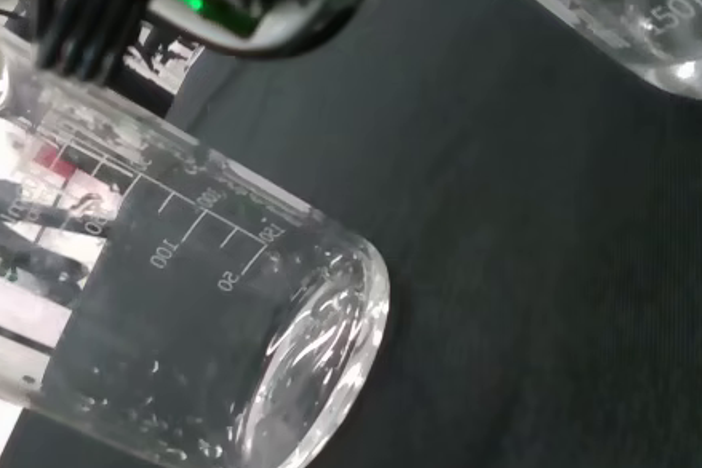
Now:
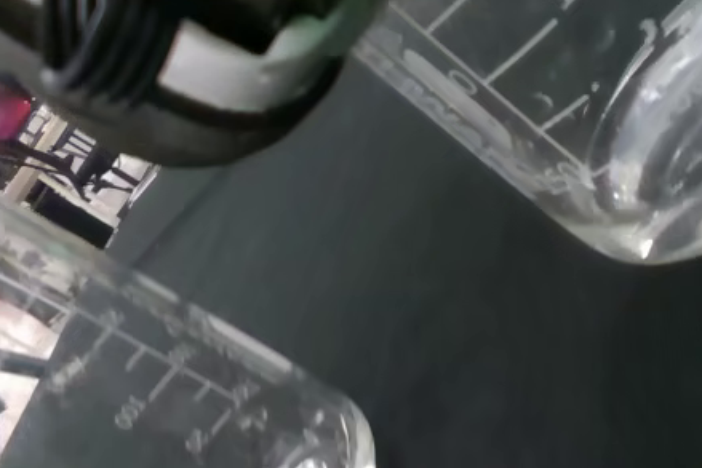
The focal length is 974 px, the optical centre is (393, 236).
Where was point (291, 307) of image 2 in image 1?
[325, 162]
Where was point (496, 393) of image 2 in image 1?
[496, 230]
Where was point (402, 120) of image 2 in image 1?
out of view
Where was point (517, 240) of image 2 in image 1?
[525, 86]
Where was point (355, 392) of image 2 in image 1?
[375, 233]
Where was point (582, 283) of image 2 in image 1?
[579, 124]
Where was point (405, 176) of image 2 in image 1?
[430, 30]
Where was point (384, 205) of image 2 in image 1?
[410, 59]
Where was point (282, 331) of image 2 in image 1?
[316, 185]
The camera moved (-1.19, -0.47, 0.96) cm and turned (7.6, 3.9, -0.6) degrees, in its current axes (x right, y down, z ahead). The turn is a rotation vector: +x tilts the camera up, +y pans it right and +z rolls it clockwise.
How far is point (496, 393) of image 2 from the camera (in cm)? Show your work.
Same point in image 1: (496, 230)
Lens distortion: small
With the camera's turn undone = (496, 230) rotated by (-7.6, -3.9, 0.6) degrees = (429, 360)
Shift in x = 429 - 496 = -67 px
Pixels from centre = 429 - 393 = 36 px
Depth = (focal length * move right - pixels from centre * move ahead) / shift = (974 * (-1.19) - 36 * 0.96) / (-67) = (-1159.06 - 34.56) / (-67) = -1193.62 / (-67) = 17.8 cm
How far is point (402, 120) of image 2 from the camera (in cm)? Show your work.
Same point in image 1: out of view, so can't triangulate
Depth by eye: about 31.3 cm
